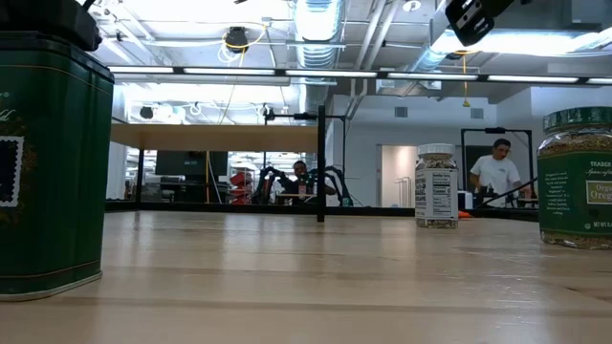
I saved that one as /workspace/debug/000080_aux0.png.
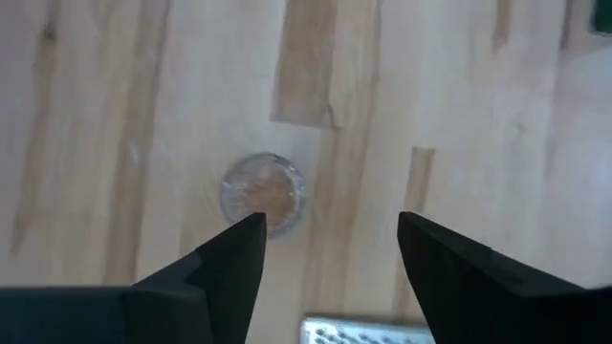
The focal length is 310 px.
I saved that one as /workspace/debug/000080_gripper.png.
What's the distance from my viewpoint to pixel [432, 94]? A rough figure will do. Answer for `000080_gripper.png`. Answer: About 8in
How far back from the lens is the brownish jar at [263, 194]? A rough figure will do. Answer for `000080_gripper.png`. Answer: About 7in
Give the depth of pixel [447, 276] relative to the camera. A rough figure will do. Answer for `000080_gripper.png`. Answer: About 3in
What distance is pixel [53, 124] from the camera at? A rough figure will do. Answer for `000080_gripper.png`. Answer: About 7in
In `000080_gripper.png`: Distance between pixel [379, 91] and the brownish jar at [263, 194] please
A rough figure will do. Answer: About 4in
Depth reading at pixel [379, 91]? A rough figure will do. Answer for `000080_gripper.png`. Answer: About 8in
